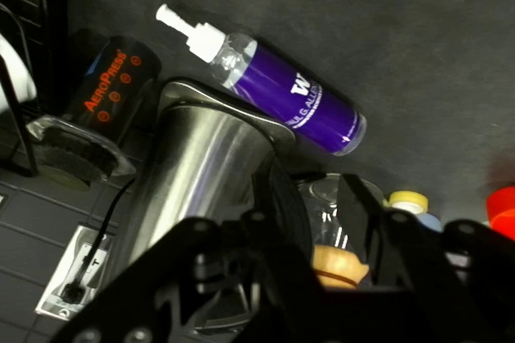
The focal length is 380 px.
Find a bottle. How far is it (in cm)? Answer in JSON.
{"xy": [252, 72], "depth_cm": 30.2}
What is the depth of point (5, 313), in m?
0.446
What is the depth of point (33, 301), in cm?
45.8
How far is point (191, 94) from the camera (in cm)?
41.6
